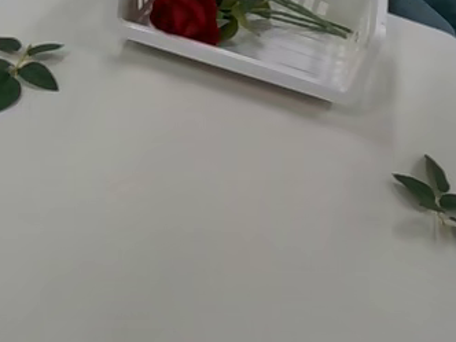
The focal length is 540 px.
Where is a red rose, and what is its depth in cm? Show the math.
Position in the image: (191, 11)
Edges: (153, 0), (216, 15)
Size in pixels = sqrt((216 - 153)^2 + (15 - 0)^2) = 65 px
Actual size: about 8.7 cm
Distance = focal length * actual size / size in pixels = 540 * 8.7 / 65 = 72.3 cm
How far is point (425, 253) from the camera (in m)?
0.589
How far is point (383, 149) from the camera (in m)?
0.712
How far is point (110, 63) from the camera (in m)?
0.714
